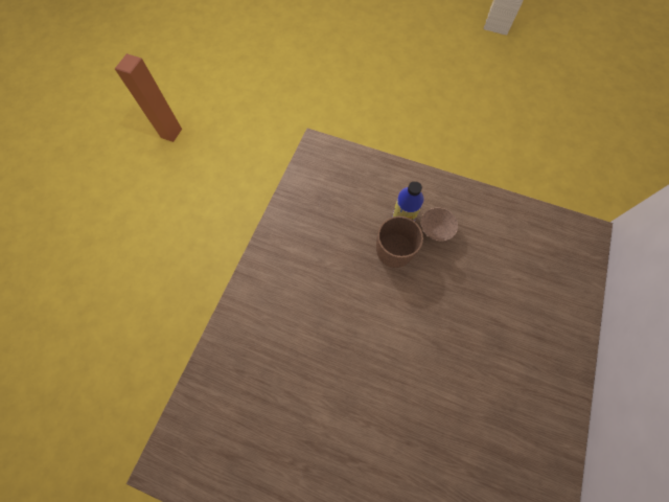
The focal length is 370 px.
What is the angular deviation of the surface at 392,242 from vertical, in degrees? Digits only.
90
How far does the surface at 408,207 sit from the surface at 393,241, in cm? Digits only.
11.3
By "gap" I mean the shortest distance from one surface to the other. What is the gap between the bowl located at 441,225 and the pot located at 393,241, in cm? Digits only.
2.4
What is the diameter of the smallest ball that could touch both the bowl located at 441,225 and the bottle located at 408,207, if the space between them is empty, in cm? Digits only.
1.2
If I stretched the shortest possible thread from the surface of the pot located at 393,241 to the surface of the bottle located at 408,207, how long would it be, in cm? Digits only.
1.0
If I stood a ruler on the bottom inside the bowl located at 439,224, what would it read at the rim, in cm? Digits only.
3.6
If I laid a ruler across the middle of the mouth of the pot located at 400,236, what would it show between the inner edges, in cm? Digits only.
9.6
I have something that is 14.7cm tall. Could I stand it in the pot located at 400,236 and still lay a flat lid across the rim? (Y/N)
N
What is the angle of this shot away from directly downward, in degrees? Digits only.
22
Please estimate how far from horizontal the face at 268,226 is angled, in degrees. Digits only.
0
